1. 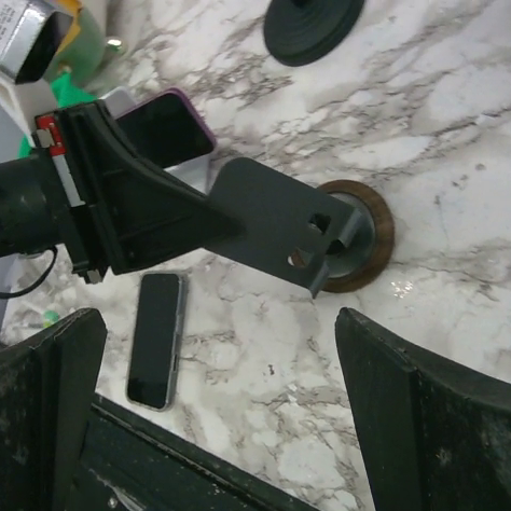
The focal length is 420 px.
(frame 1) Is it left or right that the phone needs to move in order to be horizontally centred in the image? right
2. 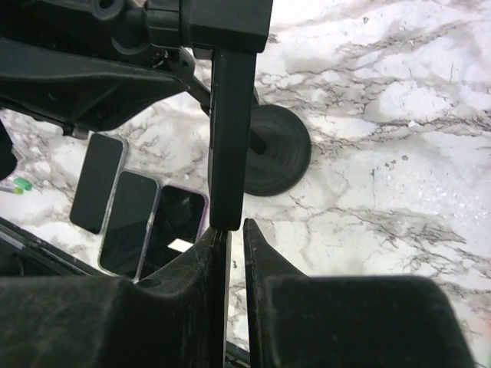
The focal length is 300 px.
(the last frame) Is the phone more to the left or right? left
